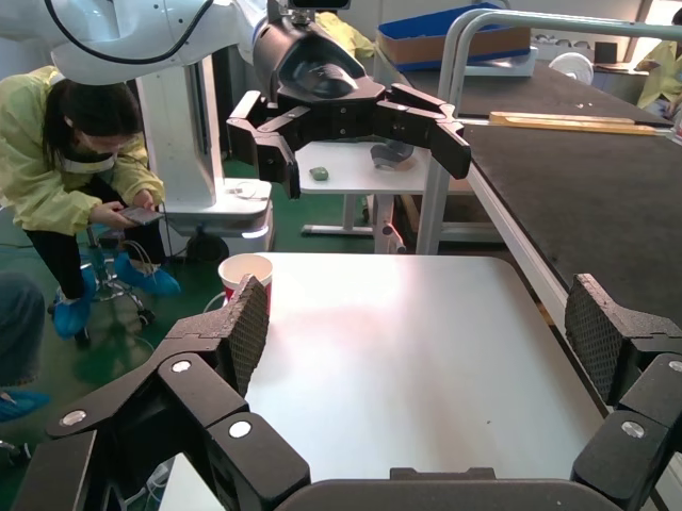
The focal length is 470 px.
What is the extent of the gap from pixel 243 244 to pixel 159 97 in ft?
2.605

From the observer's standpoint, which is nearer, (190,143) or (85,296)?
(85,296)

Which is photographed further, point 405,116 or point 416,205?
point 416,205

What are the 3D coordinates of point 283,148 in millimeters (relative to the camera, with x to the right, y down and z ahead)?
(-32, -61, 270)

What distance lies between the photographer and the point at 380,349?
0.779m

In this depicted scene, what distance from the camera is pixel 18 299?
1.339 metres

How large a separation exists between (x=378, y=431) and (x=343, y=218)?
7.668ft

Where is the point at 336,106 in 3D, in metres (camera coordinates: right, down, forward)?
(-0.003, -0.105, 0.330)

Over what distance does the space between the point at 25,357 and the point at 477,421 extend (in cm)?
134.1

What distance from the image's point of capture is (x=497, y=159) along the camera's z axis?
931 millimetres

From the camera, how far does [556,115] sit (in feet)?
4.081

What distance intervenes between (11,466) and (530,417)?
1.543 meters

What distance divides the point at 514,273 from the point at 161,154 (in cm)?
182.7

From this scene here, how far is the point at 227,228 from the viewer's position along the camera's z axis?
8.102ft

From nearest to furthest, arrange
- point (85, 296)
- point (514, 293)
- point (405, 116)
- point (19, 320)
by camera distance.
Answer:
point (405, 116) → point (514, 293) → point (19, 320) → point (85, 296)

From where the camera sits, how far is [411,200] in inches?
64.77

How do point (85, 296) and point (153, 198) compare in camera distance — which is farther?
point (85, 296)

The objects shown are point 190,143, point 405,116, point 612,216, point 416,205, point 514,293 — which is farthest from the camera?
point 190,143

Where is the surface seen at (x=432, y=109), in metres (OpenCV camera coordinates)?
(0.066, -0.106, 0.332)

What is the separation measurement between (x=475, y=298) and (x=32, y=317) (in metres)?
1.230

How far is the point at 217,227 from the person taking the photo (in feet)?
8.037

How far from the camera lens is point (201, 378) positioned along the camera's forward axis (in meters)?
0.098

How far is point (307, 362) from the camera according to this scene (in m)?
0.754
